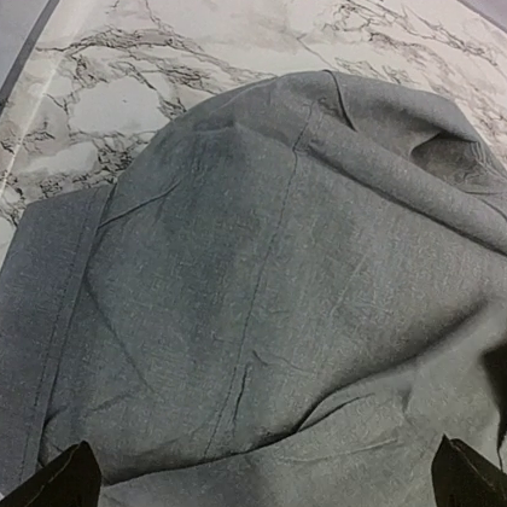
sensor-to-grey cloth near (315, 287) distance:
0.217m
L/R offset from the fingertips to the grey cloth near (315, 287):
0.027m to the right
